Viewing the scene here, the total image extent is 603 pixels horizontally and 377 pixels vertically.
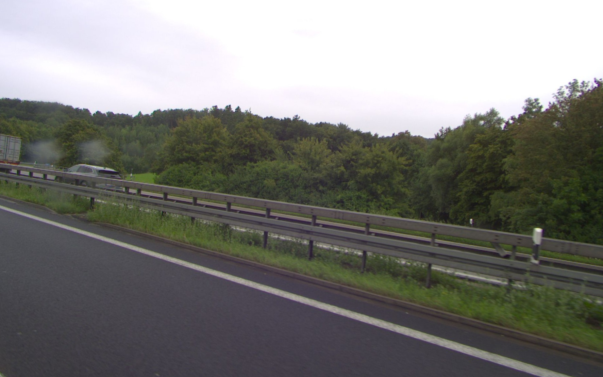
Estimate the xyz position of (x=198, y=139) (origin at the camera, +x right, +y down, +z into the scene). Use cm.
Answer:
(-1165, -530, 3804)

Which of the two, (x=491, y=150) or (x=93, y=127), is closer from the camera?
(x=491, y=150)

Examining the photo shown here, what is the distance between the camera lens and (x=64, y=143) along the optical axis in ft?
176

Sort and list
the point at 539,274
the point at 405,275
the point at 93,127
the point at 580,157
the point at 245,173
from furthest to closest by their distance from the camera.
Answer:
the point at 93,127
the point at 245,173
the point at 580,157
the point at 405,275
the point at 539,274

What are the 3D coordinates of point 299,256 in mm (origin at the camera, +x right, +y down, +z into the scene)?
(-61, 1537, 7846)

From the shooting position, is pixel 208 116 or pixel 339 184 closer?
pixel 339 184

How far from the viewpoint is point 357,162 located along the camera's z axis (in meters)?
27.7

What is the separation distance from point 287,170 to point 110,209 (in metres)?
18.6

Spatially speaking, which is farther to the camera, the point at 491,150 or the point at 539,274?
the point at 491,150

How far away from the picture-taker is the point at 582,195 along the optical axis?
1824 centimetres

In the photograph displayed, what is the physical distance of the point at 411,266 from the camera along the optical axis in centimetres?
692

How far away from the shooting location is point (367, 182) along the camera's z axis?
2628cm

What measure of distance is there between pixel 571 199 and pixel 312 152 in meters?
18.7

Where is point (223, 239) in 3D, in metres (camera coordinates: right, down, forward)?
(-1.92, 1.19, 8.12)

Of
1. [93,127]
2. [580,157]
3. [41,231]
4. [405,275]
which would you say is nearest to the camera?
[405,275]

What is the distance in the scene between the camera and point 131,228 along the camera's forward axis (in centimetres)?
960

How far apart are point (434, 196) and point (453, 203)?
679 cm

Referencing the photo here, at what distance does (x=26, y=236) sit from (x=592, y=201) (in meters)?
24.5

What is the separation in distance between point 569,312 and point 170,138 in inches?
1619

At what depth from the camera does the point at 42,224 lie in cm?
866

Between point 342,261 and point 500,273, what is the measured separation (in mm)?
2905

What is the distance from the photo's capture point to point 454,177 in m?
41.4

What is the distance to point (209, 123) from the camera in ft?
122
